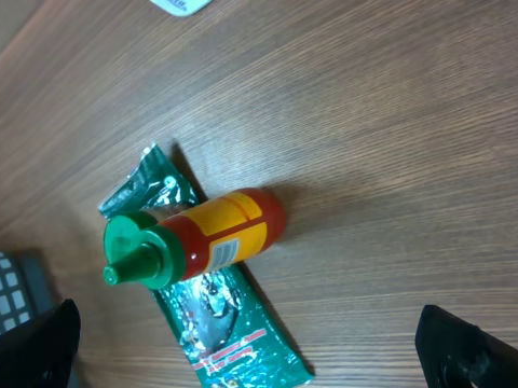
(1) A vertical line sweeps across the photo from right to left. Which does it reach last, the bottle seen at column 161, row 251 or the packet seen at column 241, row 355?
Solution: The bottle
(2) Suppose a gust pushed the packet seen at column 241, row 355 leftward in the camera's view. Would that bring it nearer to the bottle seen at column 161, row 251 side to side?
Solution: Yes
